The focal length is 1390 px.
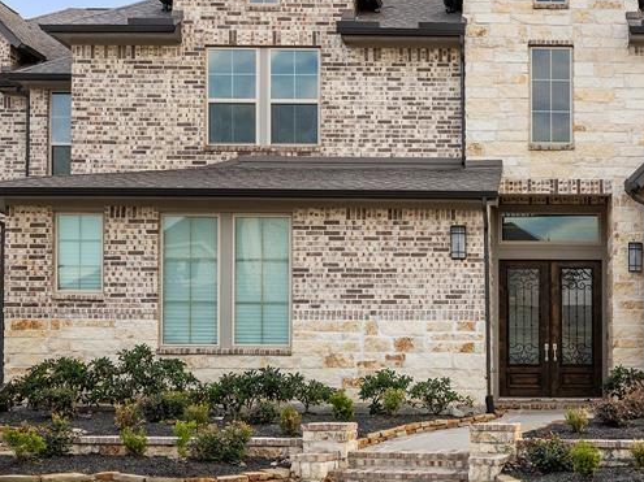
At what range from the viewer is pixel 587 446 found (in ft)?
50.9

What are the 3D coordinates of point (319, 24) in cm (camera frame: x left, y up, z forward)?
(5, 385, 2483)

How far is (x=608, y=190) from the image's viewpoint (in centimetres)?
2457

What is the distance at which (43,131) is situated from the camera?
1084 inches

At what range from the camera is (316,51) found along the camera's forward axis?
81.4 feet

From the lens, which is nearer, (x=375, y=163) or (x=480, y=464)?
(x=480, y=464)

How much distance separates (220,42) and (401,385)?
7230 millimetres

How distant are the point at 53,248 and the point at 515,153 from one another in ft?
26.8

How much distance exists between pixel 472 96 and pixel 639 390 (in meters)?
6.23

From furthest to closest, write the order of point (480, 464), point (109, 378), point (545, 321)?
point (545, 321) → point (109, 378) → point (480, 464)

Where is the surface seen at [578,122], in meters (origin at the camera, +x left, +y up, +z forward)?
(-4.44, 2.05, 24.64)

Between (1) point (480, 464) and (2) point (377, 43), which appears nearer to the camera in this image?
(1) point (480, 464)

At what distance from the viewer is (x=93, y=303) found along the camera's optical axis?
74.6ft

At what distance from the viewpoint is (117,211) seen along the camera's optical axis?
903 inches

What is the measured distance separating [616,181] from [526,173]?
1545 millimetres

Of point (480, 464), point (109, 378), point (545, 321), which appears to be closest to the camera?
point (480, 464)

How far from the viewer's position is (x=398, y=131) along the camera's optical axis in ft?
81.3

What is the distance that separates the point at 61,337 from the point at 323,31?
7.17 m

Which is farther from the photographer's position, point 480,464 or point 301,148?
point 301,148

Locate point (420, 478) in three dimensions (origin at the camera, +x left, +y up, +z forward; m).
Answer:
(-1.14, -2.75, 16.09)

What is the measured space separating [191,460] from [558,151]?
10.7m

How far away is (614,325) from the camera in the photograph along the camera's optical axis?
24316mm

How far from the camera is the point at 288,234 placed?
75.6 ft
